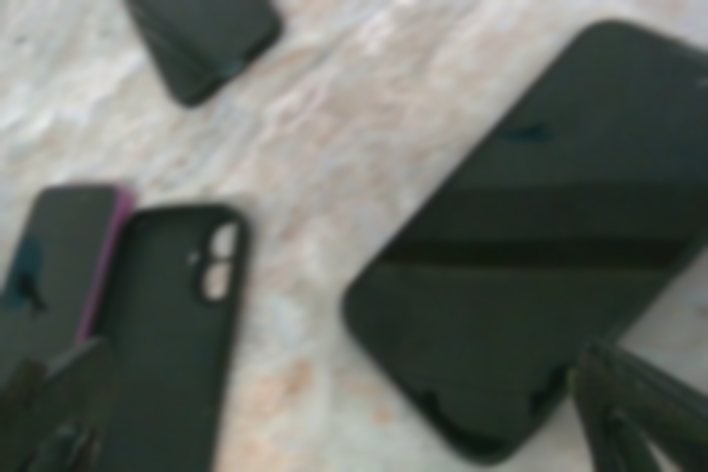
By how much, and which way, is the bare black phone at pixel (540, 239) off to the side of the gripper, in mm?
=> 64 mm right
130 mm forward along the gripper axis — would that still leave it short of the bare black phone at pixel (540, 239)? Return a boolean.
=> false
